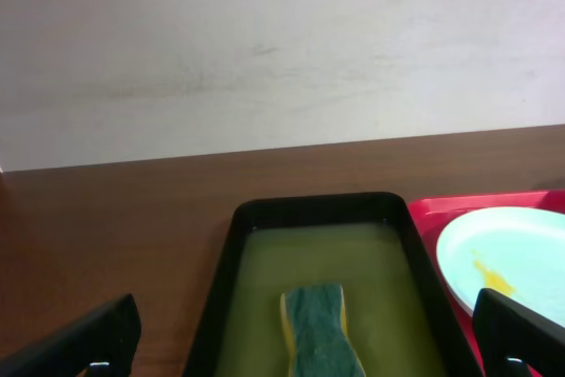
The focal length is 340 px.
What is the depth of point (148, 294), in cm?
33.5
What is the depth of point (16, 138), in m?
0.599
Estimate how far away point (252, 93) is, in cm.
57.8
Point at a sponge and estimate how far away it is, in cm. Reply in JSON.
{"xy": [322, 355], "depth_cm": 23.3}
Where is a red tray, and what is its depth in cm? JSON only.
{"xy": [434, 211], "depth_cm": 41.0}
